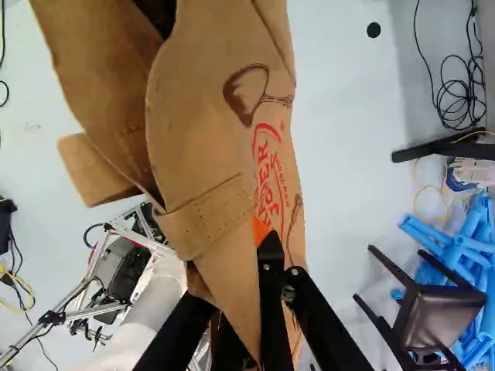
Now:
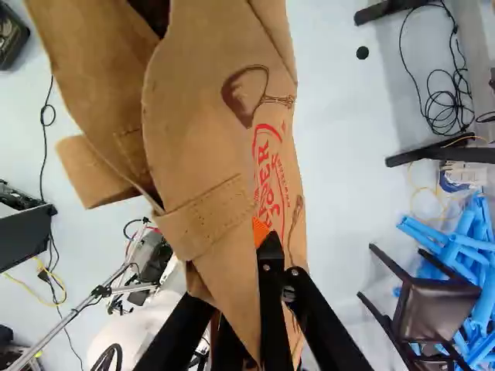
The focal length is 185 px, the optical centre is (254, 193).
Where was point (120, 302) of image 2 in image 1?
[85, 321]
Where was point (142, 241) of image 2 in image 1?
[108, 250]
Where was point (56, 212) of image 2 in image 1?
[15, 208]
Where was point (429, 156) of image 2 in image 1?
[439, 152]
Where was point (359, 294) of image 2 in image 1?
[355, 295]
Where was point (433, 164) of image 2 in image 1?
[441, 160]
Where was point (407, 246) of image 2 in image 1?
[408, 246]
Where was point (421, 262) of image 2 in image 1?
[421, 263]
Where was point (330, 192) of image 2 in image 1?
[330, 189]
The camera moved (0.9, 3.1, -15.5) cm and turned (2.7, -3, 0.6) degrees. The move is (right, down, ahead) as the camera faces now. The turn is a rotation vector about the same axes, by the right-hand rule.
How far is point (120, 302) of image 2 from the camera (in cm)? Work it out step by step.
Match in image 1: (85, 321)
Lens distortion: too large to triangulate
Estimated depth ≈ 87.4 cm
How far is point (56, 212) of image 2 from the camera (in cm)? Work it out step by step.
Match in image 1: (15, 208)
Lens distortion: too large to triangulate
Estimated depth ≈ 139.4 cm
